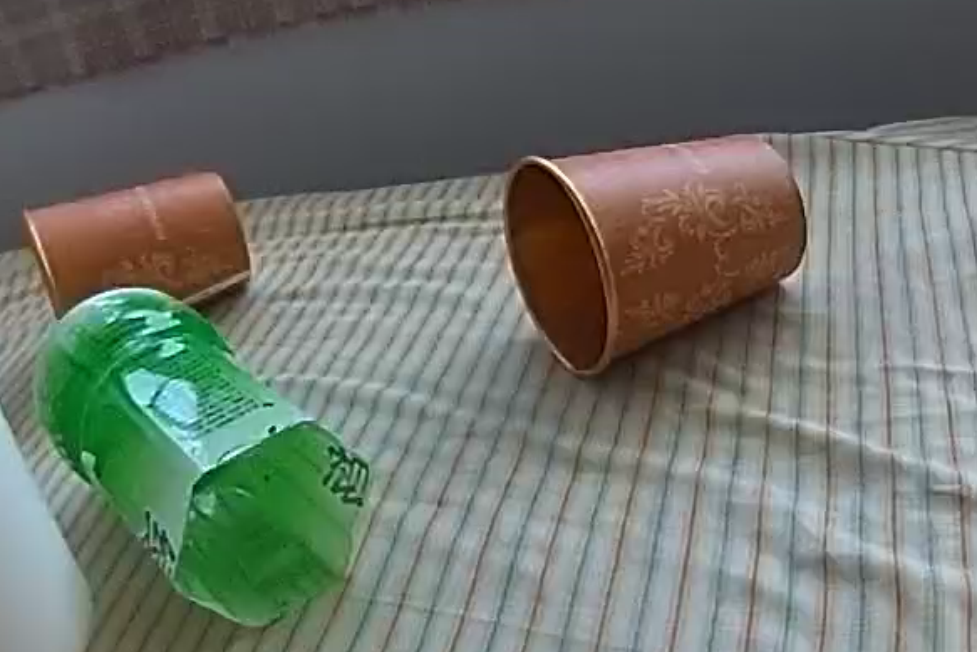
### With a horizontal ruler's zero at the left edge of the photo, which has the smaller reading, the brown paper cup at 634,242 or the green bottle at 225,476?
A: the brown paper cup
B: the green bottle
B

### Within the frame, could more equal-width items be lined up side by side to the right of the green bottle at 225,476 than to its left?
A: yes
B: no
A

